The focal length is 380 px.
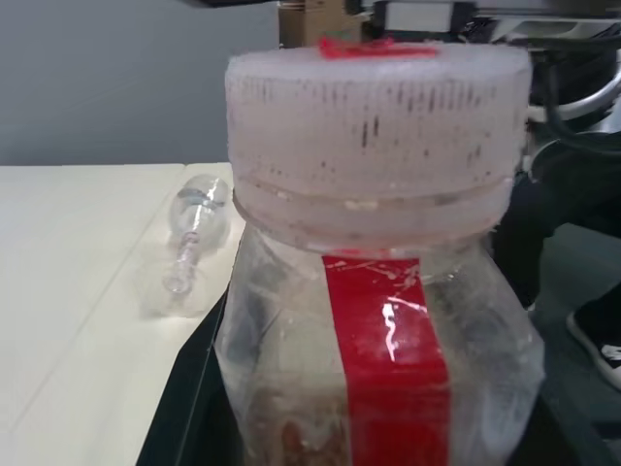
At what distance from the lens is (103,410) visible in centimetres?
28.6

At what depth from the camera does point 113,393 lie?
298 millimetres

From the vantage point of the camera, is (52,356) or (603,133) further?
(52,356)

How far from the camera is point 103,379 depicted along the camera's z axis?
12.16 inches

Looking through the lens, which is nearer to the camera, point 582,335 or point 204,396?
point 204,396

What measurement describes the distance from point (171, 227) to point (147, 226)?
3.4cm

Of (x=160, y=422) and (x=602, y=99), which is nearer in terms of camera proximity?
(x=160, y=422)

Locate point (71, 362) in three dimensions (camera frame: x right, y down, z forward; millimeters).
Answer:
(-204, 111, 323)

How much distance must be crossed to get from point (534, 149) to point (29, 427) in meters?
0.416

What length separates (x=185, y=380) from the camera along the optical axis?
64 mm

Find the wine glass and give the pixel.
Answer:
(192,228)

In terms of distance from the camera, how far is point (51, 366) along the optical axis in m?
0.320

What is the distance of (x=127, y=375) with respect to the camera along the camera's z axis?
312 mm

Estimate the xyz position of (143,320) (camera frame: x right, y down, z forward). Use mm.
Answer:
(-158, 83, 360)

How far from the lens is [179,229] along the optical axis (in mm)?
480

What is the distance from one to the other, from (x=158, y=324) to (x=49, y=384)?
0.093 metres

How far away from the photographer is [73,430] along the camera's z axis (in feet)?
0.896

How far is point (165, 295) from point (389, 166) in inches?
14.43
